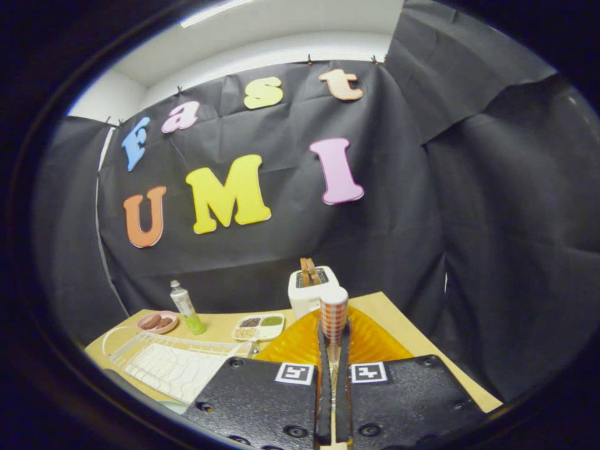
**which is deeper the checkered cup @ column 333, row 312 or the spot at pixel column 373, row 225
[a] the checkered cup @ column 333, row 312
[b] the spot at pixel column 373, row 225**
b

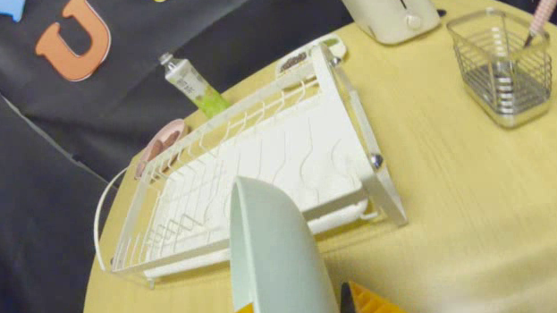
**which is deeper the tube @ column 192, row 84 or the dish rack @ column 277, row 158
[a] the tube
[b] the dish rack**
a

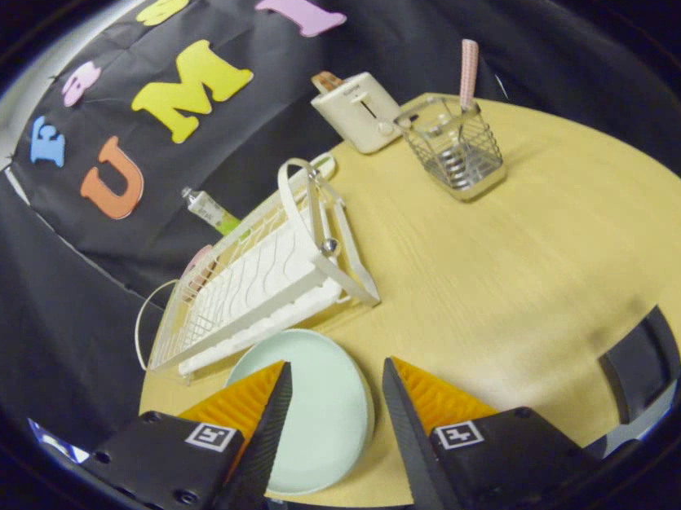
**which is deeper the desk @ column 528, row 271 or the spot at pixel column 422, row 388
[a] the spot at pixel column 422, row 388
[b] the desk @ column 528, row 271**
b

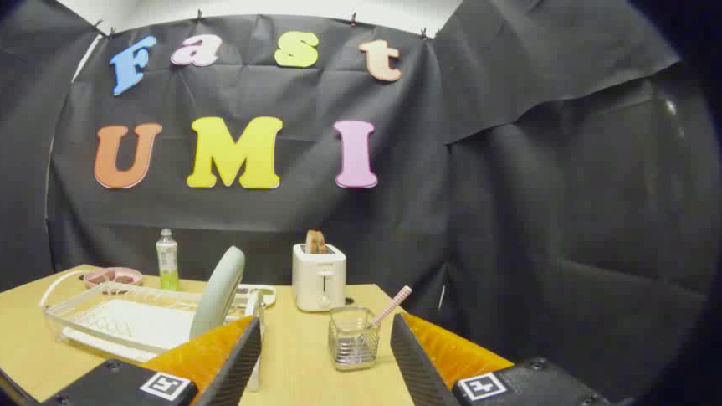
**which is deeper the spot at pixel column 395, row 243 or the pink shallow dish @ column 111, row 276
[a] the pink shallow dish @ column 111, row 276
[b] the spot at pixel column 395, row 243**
b

